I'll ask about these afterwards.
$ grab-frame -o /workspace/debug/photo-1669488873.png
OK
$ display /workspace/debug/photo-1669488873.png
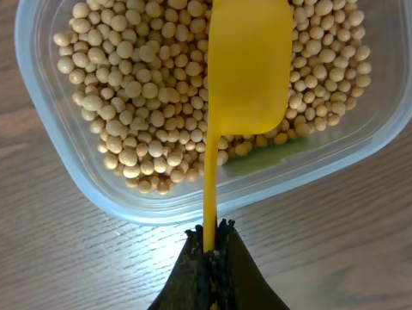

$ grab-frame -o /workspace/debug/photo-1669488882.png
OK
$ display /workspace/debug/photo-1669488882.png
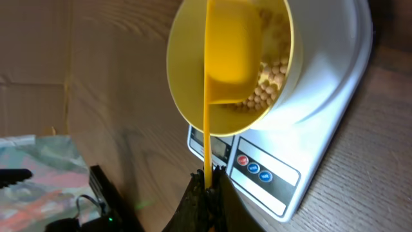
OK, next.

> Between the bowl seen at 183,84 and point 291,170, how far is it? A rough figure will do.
123 mm
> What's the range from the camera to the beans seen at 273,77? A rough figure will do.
162 mm
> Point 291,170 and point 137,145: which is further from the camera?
point 137,145
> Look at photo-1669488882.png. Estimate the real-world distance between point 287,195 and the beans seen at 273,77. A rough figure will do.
107 mm
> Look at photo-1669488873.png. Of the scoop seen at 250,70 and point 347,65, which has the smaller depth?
the scoop seen at 250,70
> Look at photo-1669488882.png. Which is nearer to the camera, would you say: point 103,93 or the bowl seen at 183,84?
the bowl seen at 183,84
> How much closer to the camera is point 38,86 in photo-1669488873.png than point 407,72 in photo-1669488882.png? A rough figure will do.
36 mm
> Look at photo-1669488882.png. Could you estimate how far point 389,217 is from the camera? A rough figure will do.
152 mm
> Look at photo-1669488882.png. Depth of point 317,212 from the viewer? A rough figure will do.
187 mm
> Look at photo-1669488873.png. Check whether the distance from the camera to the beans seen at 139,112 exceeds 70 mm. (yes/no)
yes
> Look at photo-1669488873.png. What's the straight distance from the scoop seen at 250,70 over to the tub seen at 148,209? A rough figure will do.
73 mm
